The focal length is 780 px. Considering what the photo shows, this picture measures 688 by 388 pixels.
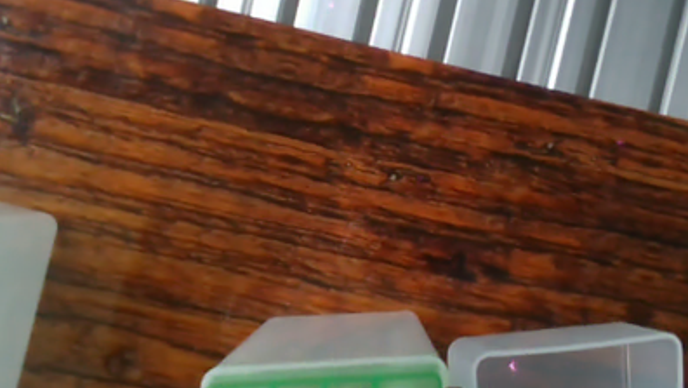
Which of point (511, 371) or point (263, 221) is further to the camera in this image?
point (263, 221)

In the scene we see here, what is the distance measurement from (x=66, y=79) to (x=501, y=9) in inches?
8.92

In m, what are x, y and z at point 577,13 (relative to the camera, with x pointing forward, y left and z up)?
(0.408, -0.124, 0.096)

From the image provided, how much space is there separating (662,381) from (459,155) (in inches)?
6.01

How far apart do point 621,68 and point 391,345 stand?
0.205m

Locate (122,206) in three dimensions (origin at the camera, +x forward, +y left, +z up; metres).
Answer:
(0.416, 0.113, -0.006)

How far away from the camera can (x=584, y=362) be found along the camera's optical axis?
38.3 centimetres

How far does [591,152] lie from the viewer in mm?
406

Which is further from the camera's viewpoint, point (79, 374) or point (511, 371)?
point (79, 374)

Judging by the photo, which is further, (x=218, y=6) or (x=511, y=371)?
(x=218, y=6)

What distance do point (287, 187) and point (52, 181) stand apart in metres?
0.118

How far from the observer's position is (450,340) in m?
0.409

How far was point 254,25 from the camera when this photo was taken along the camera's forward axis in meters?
0.412

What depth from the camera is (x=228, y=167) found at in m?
0.414

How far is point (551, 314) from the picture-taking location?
0.407m

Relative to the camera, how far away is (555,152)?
1.334ft

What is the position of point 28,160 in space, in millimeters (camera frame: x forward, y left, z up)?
(418, 159, 17)

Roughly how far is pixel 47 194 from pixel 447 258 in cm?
20.7

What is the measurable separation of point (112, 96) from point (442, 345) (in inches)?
8.38

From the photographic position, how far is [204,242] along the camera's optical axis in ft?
1.361

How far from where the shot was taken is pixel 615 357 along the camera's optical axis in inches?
14.93
